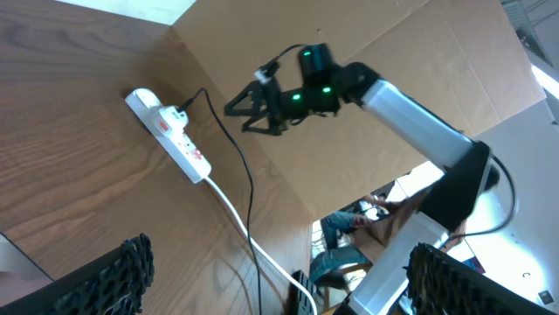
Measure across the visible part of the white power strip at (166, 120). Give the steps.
Actual size ≈ 20.5 cm
Opposite edges: (139, 88), (209, 172)
Apparent size = sqrt((209 - 139)^2 + (172 - 88)^2) = 109 px
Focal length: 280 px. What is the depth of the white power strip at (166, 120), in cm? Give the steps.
Depth = focal length * actual size / apparent size = 280 * 20.5 / 109 = 52.7 cm
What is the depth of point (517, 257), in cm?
351.0
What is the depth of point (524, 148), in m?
3.18
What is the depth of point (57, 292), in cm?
6.2
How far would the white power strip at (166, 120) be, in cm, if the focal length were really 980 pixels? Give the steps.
Depth = focal length * actual size / apparent size = 980 * 20.5 / 109 = 184.3 cm
